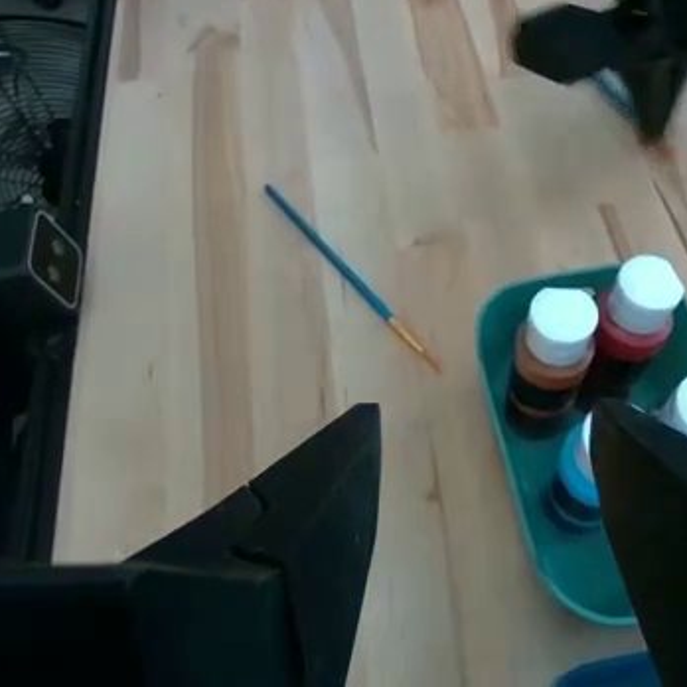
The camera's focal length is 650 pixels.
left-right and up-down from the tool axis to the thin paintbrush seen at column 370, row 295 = 0.051 metres left; 0.058 metres down
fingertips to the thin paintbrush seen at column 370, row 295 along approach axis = 0.259 metres
